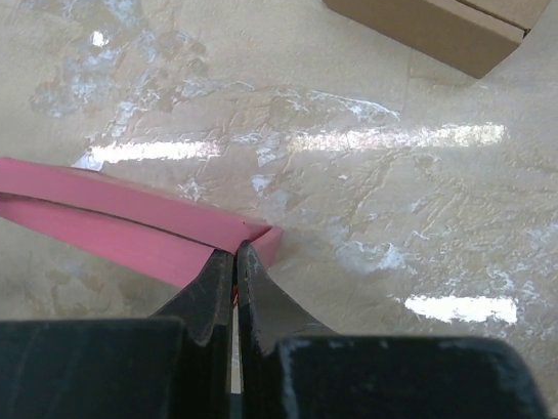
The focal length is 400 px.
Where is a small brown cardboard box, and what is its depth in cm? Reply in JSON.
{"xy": [463, 9], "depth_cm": 16.3}
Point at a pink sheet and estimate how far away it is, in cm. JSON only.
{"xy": [161, 236], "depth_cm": 16.2}
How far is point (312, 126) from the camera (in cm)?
22.8
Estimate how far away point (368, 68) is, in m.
0.22
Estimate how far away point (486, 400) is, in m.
0.03
